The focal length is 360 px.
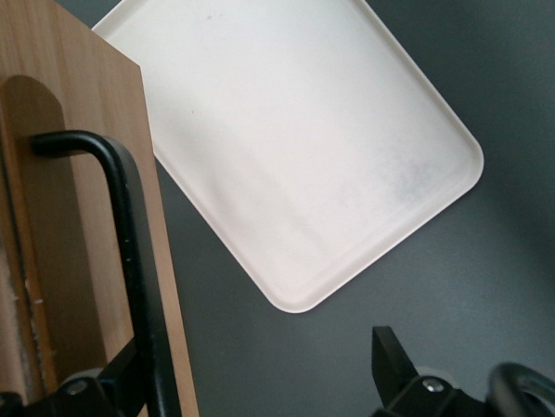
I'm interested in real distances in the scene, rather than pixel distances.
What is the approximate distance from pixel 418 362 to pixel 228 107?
1.127 ft

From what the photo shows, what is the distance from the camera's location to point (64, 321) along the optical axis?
5.21 inches

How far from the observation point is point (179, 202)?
0.397 m

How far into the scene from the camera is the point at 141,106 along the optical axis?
9.54 inches

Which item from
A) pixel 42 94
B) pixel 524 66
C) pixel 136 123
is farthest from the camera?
pixel 524 66

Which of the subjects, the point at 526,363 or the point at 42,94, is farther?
the point at 526,363

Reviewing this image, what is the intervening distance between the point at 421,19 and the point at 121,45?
320 mm

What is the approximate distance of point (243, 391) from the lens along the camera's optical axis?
1.327 feet

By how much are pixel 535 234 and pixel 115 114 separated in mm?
399

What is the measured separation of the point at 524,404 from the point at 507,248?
0.332 meters

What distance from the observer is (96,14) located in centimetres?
39.3

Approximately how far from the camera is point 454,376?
379mm

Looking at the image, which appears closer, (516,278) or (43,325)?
(43,325)

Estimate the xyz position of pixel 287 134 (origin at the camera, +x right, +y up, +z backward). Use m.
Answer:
(0.010, 0.079, -0.380)

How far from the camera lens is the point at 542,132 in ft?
1.155

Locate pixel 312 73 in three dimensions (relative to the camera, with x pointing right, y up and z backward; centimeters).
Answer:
(3.6, 14.1, -37.3)

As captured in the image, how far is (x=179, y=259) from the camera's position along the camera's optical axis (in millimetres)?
401

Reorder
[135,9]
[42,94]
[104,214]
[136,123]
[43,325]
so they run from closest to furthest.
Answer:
[43,325], [42,94], [104,214], [136,123], [135,9]

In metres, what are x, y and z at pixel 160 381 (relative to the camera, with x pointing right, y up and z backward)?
(-0.039, -0.058, -0.120)

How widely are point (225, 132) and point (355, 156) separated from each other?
14.2cm

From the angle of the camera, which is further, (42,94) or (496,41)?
(496,41)

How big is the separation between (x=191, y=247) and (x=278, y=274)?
10.1 centimetres

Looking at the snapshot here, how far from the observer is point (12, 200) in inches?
4.88
